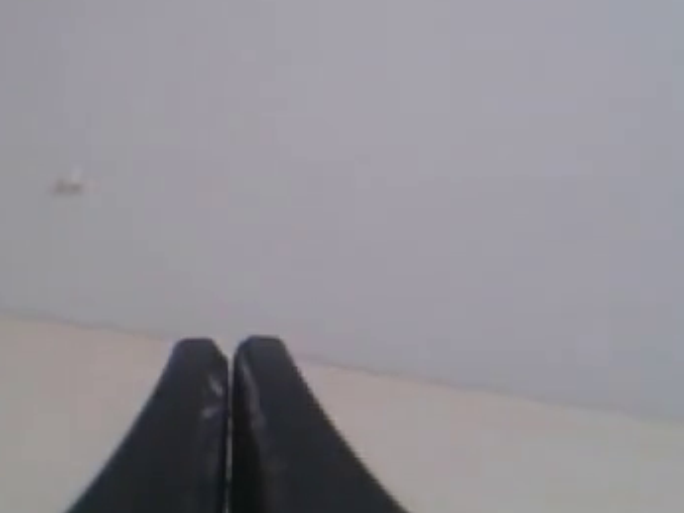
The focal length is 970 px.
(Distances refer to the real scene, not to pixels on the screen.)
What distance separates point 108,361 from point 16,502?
0.177m

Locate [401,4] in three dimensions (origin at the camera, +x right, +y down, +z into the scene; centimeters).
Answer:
(4.0, -16.8, 64.8)

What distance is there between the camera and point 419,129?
0.679 metres

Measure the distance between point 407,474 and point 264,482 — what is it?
0.591m

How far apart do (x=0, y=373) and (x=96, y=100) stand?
229mm

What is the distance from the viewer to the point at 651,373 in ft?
2.302

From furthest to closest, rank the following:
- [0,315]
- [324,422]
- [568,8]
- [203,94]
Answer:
[0,315] → [203,94] → [568,8] → [324,422]

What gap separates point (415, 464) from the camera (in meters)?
0.674

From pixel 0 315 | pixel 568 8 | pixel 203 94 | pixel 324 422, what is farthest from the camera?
pixel 0 315

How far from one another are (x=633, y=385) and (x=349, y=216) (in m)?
0.220

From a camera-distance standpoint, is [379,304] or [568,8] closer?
[568,8]

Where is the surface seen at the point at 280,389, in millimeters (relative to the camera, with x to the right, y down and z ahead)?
(-7, 14, 104)

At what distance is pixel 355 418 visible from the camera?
2.366 feet

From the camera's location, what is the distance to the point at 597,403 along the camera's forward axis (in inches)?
28.39

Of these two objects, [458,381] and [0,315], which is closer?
[458,381]

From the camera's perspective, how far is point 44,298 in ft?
2.719

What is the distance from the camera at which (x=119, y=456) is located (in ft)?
0.295

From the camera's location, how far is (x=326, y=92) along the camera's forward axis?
68.7 centimetres

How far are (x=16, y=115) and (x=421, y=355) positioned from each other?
0.372 meters

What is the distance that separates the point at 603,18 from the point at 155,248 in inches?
14.82

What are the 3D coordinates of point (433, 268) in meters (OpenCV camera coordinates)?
(0.064, 0.008, 0.717)

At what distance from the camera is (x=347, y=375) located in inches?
30.53

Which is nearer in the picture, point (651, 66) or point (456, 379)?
point (651, 66)
